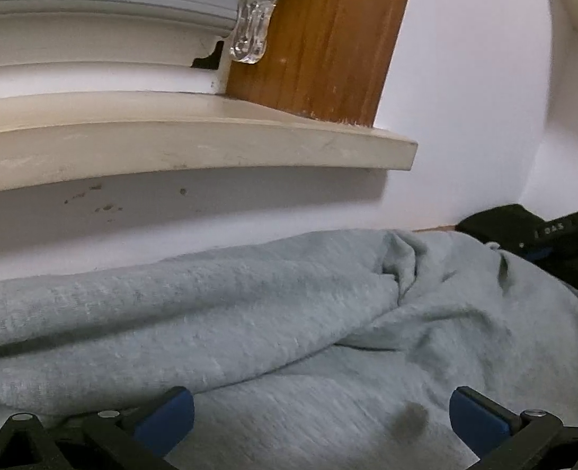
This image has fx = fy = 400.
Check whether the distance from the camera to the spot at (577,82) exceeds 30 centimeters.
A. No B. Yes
B
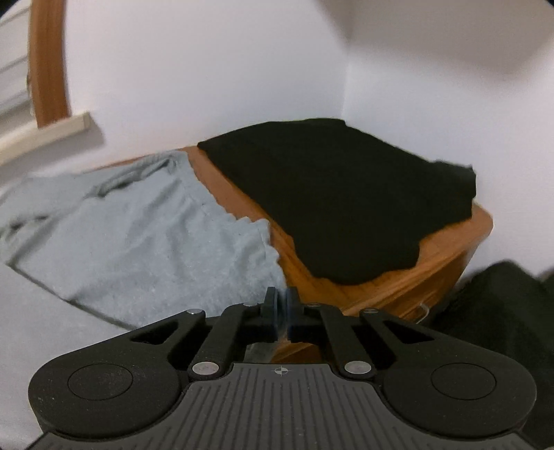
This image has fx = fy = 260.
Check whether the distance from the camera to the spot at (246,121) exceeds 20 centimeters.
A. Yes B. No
A
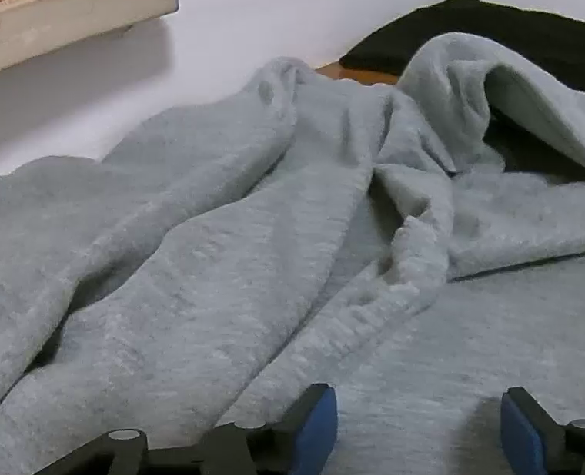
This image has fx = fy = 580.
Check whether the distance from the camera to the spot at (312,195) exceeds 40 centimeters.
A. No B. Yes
A
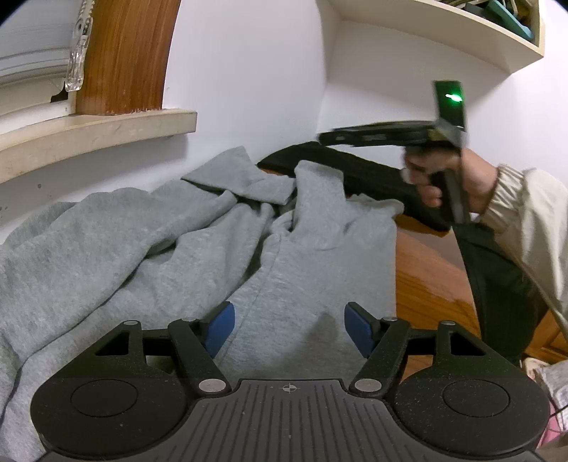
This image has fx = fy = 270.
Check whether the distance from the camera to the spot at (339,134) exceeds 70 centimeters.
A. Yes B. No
B
